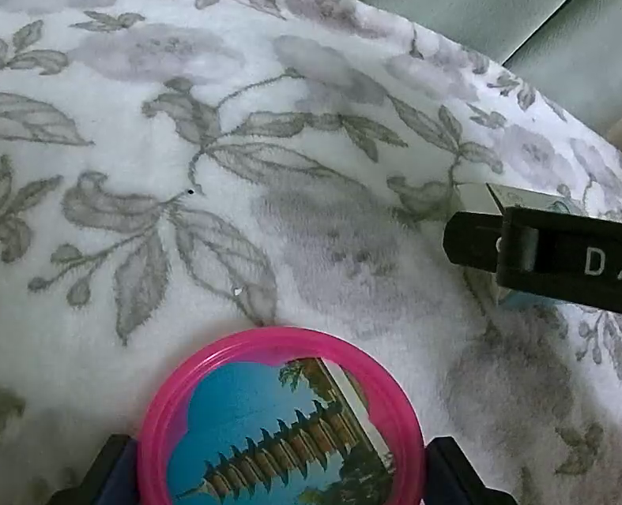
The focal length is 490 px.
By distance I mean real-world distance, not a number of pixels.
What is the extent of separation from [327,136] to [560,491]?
6.62 inches

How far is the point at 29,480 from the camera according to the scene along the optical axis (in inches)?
3.67

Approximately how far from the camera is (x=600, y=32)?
0.844 ft

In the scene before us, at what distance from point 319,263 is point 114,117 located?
3.73 inches

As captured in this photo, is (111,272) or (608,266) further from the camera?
(111,272)

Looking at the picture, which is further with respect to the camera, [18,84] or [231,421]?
[18,84]

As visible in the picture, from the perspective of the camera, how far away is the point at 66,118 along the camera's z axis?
0.161m

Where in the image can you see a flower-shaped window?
(275, 467)

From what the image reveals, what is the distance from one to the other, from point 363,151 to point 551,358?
0.116m

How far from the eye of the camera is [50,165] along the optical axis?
14.7cm

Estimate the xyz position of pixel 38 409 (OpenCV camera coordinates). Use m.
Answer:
(-0.069, 0.038, 0.104)

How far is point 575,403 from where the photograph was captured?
6.69 inches

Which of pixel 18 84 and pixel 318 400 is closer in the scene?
pixel 318 400

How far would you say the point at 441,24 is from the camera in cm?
27.7

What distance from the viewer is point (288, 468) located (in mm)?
110

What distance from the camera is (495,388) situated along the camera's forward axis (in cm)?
15.8

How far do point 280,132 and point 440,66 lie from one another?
0.489ft

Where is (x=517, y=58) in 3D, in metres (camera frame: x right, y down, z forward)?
(0.142, -0.137, 0.295)
